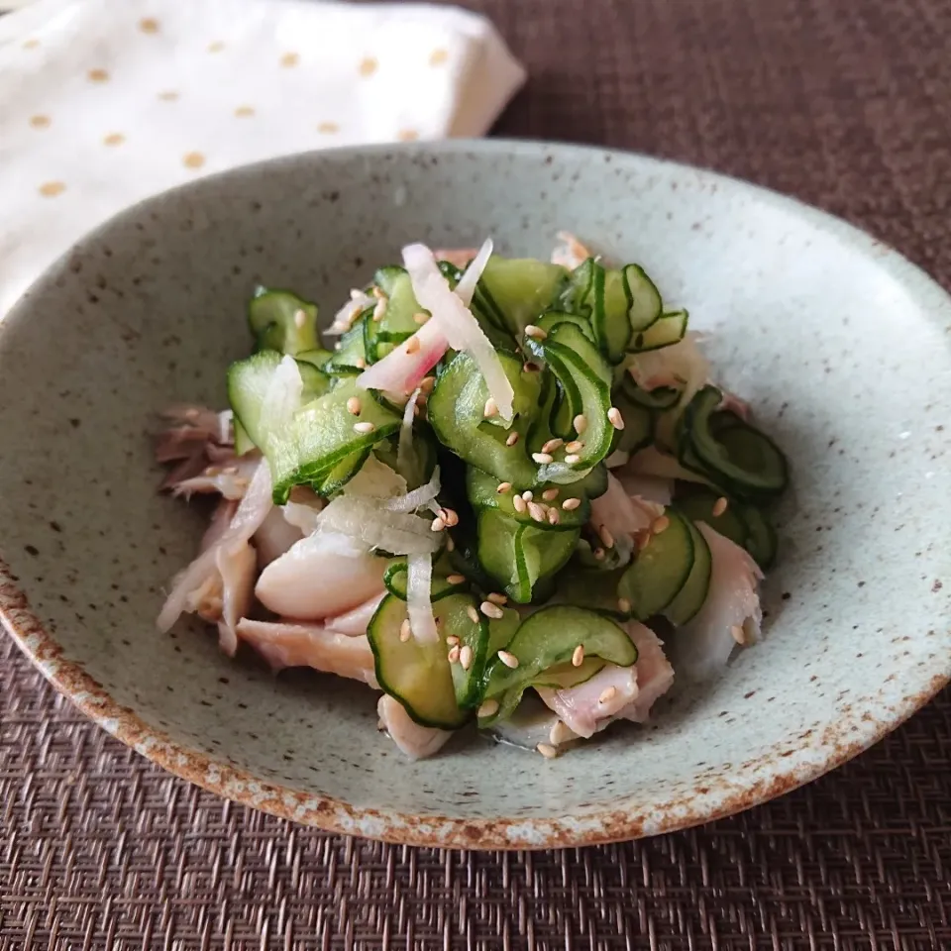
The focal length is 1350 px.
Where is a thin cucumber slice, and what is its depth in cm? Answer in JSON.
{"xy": [557, 646], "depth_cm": 25.2}
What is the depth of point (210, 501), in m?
0.30
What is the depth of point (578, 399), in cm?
25.5
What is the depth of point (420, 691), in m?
0.25
